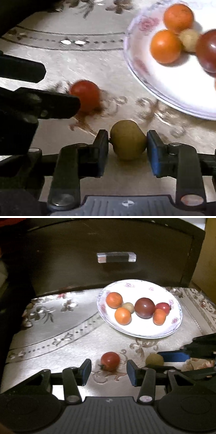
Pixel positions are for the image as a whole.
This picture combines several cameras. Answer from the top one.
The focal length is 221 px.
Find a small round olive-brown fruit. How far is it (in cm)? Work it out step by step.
Position in the image: (128, 139)
Edges: (116, 122), (138, 157)
Size in the image = sqrt((138 - 116)^2 + (157 - 122)^2) = 41 px
Physical size ≈ 2.6 cm
Depth = focal length * physical size / size in the image = 221 * 2.6 / 41 = 14.0 cm
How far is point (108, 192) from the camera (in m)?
0.149
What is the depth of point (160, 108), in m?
0.194
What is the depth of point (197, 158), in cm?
8.3
